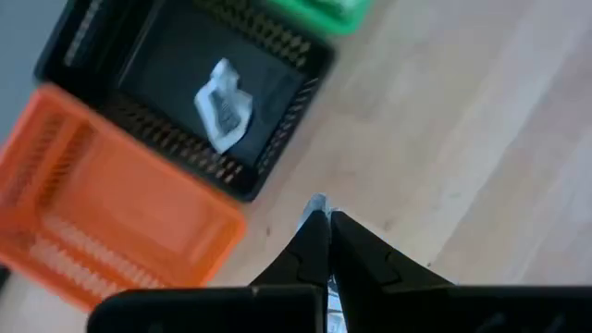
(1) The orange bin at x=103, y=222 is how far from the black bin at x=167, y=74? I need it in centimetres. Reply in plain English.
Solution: Taking depth into account, the black bin at x=167, y=74 and the orange bin at x=103, y=222 are 13 centimeters apart.
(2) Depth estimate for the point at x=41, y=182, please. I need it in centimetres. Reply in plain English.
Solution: From the lens, the point at x=41, y=182 is about 21 centimeters away.
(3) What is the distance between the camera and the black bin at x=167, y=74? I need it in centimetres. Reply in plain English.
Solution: The black bin at x=167, y=74 appears at a camera distance of 23 centimeters.
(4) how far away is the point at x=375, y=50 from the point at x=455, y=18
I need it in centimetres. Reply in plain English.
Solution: In the real scene, the point at x=455, y=18 and the point at x=375, y=50 are separated by 7 centimeters, point to point.
